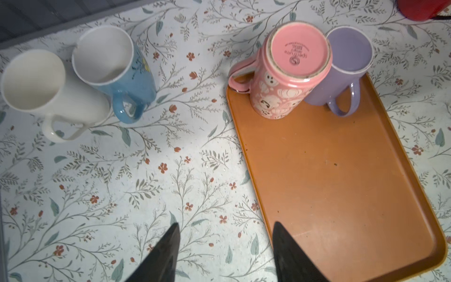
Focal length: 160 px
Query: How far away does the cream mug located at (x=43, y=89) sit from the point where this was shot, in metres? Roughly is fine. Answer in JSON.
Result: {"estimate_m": 0.24}
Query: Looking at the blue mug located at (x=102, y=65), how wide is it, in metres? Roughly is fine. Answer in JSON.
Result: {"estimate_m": 0.07}
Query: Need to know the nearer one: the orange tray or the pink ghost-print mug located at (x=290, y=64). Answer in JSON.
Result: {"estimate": "pink ghost-print mug"}
